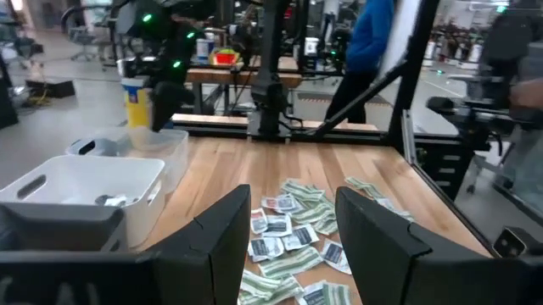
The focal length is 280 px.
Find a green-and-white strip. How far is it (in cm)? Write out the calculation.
Location: (304, 258)
Edges: (262, 273), (319, 254)
Size in pixels = sqrt((319 - 262)^2 + (273 - 254)^2) = 60 px
Physical size ≈ 8.7 cm
Depth = focal length * physical size / size in pixels = 280 * 8.7 / 60 = 40.6 cm
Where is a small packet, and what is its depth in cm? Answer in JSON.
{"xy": [304, 236], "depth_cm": 43.5}
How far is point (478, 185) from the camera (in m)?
2.282
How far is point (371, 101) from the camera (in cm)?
366.6
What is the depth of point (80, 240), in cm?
37.0
